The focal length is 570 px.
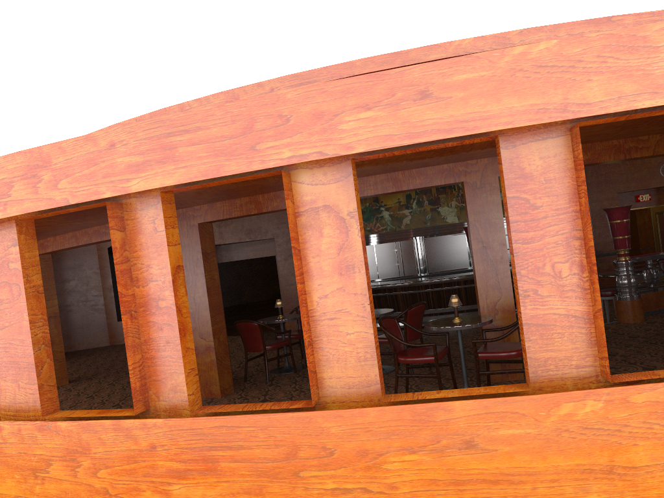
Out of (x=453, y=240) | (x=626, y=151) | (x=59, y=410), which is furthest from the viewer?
(x=453, y=240)

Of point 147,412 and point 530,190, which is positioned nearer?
point 530,190

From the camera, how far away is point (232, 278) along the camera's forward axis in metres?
27.4

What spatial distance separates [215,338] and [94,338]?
7.99m

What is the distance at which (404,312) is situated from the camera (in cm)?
644

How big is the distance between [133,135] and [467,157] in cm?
319

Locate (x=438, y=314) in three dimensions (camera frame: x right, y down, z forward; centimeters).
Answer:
(232, 124, 1251)

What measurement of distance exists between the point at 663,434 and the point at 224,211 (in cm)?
479

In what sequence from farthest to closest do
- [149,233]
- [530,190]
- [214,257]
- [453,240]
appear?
[453,240] > [214,257] > [149,233] > [530,190]

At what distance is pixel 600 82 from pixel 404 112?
105 cm

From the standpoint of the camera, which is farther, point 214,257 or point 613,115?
point 214,257

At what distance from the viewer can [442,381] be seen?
20.1 ft

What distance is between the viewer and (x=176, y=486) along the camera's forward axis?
3691 millimetres

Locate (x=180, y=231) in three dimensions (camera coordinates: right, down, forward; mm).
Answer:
(-1790, -298, 6797)

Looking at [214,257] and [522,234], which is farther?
[214,257]

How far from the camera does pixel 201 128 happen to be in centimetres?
352

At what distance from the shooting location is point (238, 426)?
11.6ft

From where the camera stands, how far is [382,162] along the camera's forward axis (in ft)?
16.7

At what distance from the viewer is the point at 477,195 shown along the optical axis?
5.78 meters

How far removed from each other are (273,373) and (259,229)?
755 centimetres

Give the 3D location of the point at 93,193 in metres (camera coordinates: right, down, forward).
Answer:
(-1.57, -0.42, 3.79)

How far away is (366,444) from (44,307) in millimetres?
2614

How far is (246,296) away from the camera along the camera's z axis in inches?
1092
